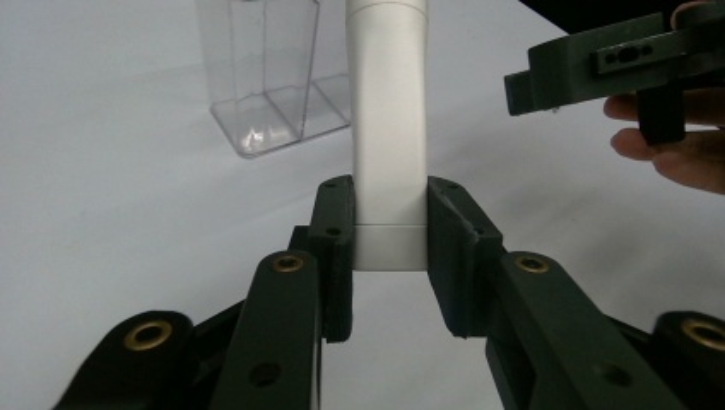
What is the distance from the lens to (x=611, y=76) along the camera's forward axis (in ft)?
0.427

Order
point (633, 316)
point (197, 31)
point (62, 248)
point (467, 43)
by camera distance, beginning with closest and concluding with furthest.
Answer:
point (62, 248)
point (633, 316)
point (197, 31)
point (467, 43)

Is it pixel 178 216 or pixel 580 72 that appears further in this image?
pixel 178 216

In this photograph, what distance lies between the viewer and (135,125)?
236 millimetres

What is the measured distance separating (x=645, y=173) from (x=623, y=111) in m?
0.150

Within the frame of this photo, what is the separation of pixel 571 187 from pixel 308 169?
0.693 feet

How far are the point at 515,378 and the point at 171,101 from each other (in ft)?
0.888

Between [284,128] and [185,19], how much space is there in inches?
6.68

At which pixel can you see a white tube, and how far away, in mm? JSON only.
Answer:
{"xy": [389, 135], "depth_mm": 91}

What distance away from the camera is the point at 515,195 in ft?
0.906

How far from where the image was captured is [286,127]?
0.238 m

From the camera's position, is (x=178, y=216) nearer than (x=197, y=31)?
Yes

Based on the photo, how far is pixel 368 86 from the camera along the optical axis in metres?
0.091

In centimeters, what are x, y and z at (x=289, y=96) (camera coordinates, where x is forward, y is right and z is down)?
(22.0, -4.3, -6.5)

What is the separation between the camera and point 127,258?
0.184 metres

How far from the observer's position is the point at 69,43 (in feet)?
0.878

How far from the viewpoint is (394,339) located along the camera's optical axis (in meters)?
0.190

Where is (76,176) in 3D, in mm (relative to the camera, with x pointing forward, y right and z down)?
(205, -160, -16)
